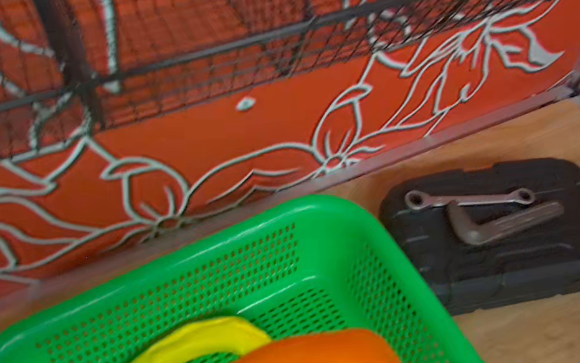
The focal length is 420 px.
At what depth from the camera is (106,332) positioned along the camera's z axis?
371mm

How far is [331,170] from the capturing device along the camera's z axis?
59.0cm

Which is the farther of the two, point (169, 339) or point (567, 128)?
point (567, 128)

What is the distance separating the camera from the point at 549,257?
1.338ft

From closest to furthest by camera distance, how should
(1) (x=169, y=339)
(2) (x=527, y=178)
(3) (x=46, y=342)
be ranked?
(3) (x=46, y=342), (1) (x=169, y=339), (2) (x=527, y=178)

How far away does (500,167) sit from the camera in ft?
1.566

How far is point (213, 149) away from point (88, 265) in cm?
20.3

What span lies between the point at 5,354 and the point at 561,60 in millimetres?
790

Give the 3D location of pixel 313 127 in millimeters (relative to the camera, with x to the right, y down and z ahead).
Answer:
(30, -61, 522)

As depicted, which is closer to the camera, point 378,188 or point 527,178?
point 527,178

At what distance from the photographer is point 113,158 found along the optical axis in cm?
42.8

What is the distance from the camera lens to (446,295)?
39.1cm

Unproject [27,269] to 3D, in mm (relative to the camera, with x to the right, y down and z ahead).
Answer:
(-295, 94, 471)

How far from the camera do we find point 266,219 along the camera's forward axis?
0.401m

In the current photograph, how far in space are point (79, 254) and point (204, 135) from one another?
20.2cm

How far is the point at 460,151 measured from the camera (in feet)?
1.956

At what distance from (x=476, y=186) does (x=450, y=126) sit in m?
0.206

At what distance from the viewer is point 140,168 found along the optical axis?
1.474 feet

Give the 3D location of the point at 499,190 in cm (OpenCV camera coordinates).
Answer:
(22.9, 1.0, 45.5)

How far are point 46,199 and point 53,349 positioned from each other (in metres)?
0.143

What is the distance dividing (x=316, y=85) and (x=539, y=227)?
0.274m

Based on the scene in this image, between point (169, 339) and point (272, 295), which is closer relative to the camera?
point (169, 339)

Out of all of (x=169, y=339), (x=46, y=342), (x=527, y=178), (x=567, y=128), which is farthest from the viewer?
(x=567, y=128)
